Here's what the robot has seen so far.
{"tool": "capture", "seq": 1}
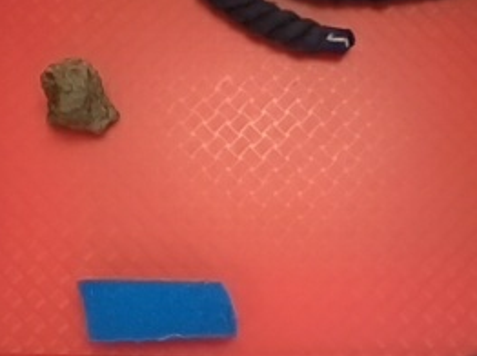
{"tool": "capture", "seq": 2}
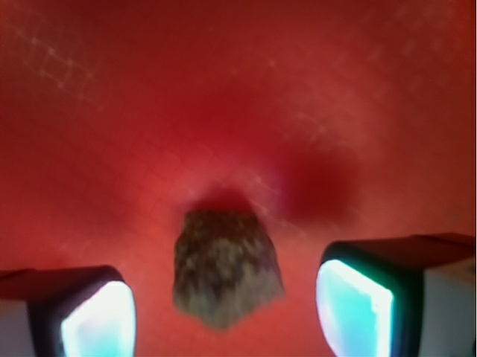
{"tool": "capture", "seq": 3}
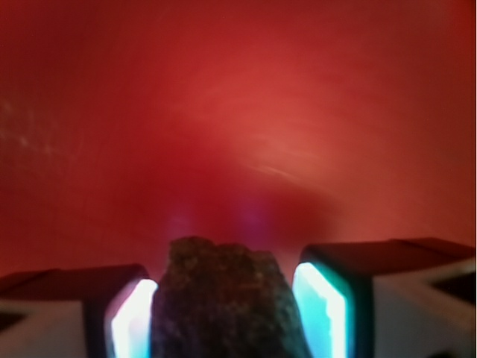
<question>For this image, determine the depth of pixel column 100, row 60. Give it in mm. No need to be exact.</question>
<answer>81</answer>
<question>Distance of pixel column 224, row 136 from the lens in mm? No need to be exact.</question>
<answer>89</answer>
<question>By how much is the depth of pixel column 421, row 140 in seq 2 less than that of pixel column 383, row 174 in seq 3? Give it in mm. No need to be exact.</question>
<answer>22</answer>
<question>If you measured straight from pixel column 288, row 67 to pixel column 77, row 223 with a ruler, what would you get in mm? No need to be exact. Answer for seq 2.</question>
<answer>91</answer>
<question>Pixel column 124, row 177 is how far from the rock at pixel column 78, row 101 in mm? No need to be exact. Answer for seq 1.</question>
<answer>45</answer>
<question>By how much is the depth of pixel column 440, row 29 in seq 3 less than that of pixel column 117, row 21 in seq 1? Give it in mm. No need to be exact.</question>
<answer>212</answer>
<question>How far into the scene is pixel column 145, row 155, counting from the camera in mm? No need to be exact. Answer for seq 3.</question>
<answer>88</answer>
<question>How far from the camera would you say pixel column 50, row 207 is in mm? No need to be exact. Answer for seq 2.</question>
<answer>89</answer>
